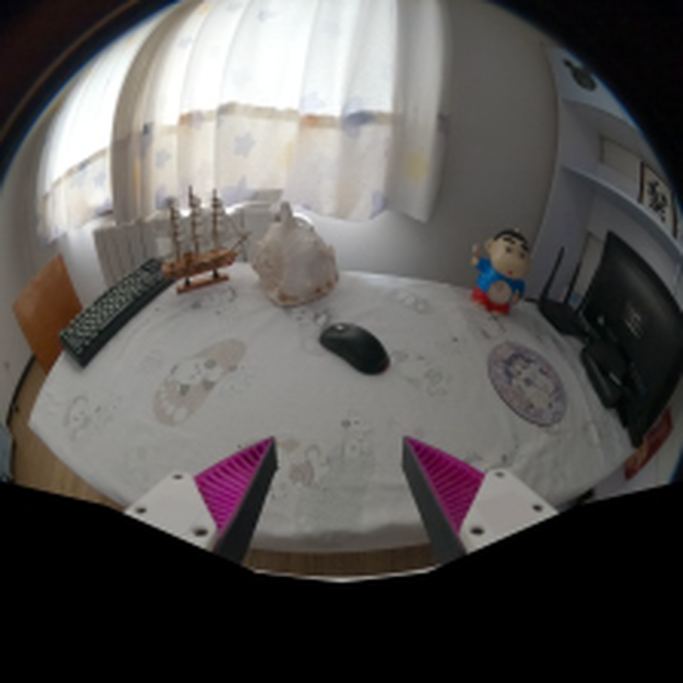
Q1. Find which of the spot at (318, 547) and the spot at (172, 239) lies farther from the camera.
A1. spot at (172, 239)

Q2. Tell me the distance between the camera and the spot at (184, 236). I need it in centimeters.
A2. 45.6

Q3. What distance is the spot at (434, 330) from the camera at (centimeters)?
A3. 53.0

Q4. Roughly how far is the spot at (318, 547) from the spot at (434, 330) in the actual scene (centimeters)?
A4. 44.8

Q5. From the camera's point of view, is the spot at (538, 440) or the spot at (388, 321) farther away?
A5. spot at (388, 321)

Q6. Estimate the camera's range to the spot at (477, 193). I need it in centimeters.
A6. 70.9

